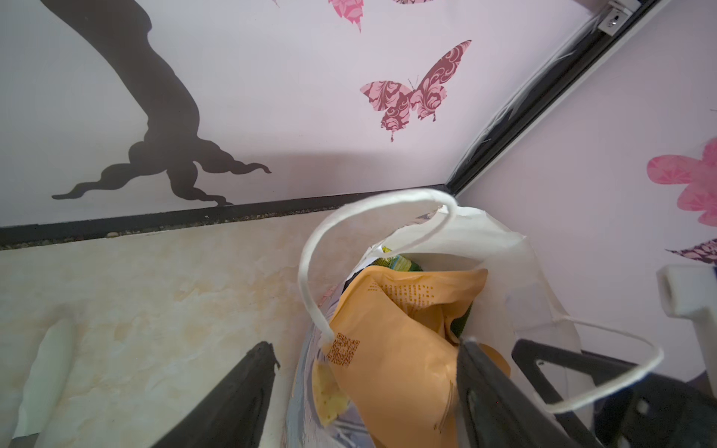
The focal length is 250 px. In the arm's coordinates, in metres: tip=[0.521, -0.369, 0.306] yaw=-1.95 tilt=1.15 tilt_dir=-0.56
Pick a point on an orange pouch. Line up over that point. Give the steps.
Orange pouch: pixel (406, 330)
Where the gripper would land: (276, 400)
Error right in the picture: about 0.067 m
Error up in the picture: about 0.032 m
Picture right, in the arm's axes = (cos(yaw), sin(yaw)) = (cos(-1.95), sin(-1.95)) = (-0.370, -0.929)
Picture up, in the arm's axes = (-sin(yaw), cos(yaw)) = (0.929, -0.370)
Move = error right * picture right + error up * picture up = 0.067 * (-0.370, -0.929) + 0.032 * (0.929, -0.370) = (0.005, -0.074) m
New position = tip + move = (0.521, -0.369) + (0.005, -0.074) = (0.526, -0.443) m
Distance to move = sqrt(0.005^2 + (-0.074)^2) = 0.074 m
Lined up already (within 0.02 m)? 0.074 >= 0.02, so no
